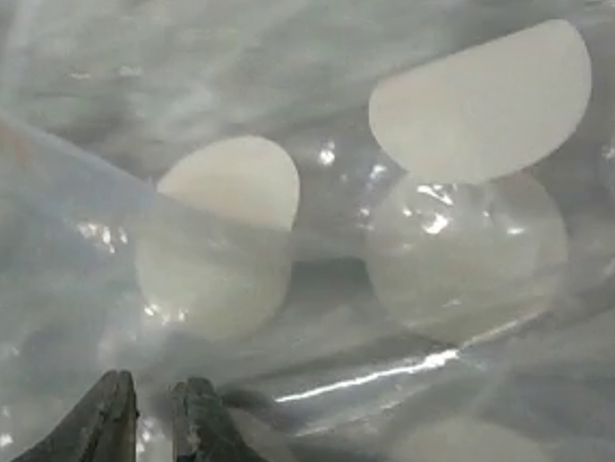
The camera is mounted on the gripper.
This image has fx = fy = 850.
### If I'm looking through this camera, how far away is point [600, 268]?
(1) 0.044 m
(2) 0.074 m
(3) 0.124 m
(4) 0.207 m
(3) 0.124 m

### So how much further back is point [143, 134] than point [495, 130], then?
(1) 0.021 m
(2) 0.089 m
(3) 0.043 m
(4) 0.185 m
(1) 0.021 m

### please estimate depth for point [514, 210]
(1) 0.209 m
(2) 0.128 m
(2) 0.128 m

### Can you tell how far point [549, 91] is from the camera?
(1) 0.127 m
(2) 0.072 m
(1) 0.127 m

### In terms of distance to the camera, which is greater: point [568, 35] or point [14, 393]?
(1) point [568, 35]
(2) point [14, 393]
(2) point [14, 393]

